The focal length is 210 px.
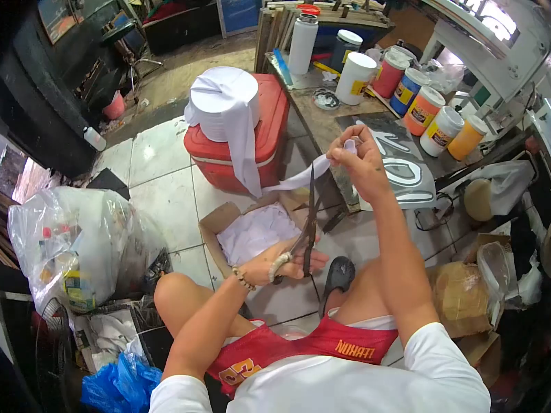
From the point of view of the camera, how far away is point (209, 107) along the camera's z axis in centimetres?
51.5

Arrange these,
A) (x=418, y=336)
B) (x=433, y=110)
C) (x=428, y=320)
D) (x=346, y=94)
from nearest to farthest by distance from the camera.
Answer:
1. (x=418, y=336)
2. (x=428, y=320)
3. (x=433, y=110)
4. (x=346, y=94)

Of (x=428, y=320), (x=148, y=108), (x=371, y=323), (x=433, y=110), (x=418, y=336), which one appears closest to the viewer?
(x=418, y=336)

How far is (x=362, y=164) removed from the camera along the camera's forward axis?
0.940 ft

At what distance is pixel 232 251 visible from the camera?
28.27 inches

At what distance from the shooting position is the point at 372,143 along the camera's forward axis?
30.2 centimetres

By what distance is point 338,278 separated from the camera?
0.74 metres

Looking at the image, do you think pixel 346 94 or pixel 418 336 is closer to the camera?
pixel 418 336

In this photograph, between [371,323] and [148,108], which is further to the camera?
[148,108]

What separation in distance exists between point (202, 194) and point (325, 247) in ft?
1.96

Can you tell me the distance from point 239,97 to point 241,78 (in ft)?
0.32

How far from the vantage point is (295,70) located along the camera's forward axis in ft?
2.14

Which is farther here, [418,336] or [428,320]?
[428,320]

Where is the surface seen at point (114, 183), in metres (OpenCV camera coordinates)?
(-0.899, -0.126, 0.920)

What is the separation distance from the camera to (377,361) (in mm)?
386

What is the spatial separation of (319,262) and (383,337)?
25.3 cm

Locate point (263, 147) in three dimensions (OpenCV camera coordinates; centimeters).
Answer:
(-4.0, -18.4, 63.9)

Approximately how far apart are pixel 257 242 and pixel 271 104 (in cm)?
48.9

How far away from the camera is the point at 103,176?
94.5 centimetres

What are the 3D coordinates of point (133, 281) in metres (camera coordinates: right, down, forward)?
(-0.533, 0.276, 0.623)

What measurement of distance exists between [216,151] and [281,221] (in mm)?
339

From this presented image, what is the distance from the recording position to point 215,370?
0.38 metres

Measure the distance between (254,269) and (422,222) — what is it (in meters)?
0.89
